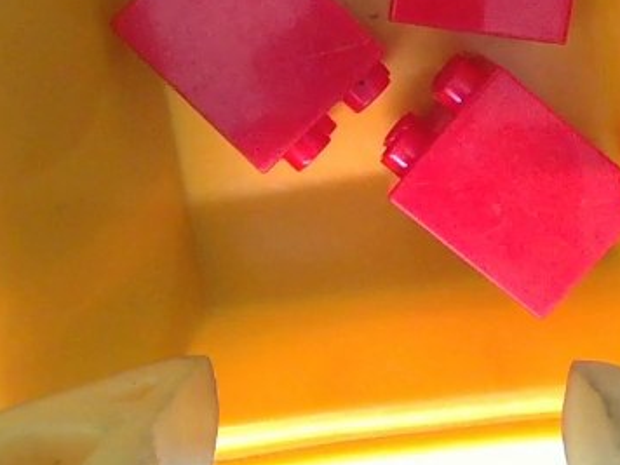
1. Relative to the yellow bin located at (75, 234), is the camera's pointing error a rightward one?
Yes.
2. Is the yellow bin located at (75, 234) closer to the image's left edge than to its right edge?
Yes.
